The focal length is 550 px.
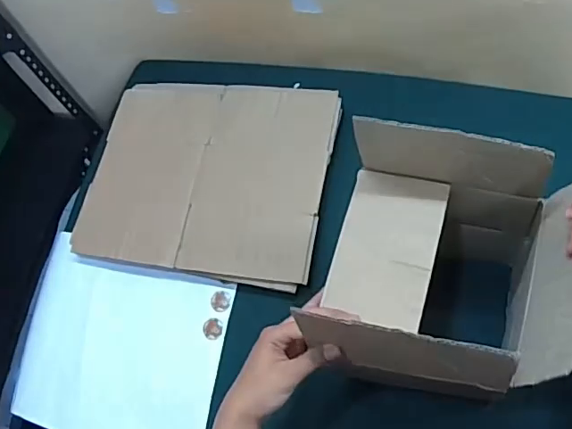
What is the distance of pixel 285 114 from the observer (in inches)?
32.83

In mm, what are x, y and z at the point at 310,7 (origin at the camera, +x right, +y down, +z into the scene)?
(25, -308, 777)

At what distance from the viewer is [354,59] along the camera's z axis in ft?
2.701

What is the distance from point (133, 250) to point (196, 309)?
5.66 inches

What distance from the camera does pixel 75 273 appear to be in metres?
0.848

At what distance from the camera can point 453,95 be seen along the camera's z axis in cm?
82.1

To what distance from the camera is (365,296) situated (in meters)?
0.524

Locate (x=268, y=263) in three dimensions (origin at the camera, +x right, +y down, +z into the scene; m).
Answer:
(-0.024, 0.066, 0.752)

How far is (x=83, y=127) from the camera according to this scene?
135.6cm

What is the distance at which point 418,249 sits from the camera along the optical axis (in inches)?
20.95

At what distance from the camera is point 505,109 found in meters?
0.802

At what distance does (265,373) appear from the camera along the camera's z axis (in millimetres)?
485

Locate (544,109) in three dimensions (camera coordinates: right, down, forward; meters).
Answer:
(0.398, -0.170, 0.779)

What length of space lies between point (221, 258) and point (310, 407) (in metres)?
0.244
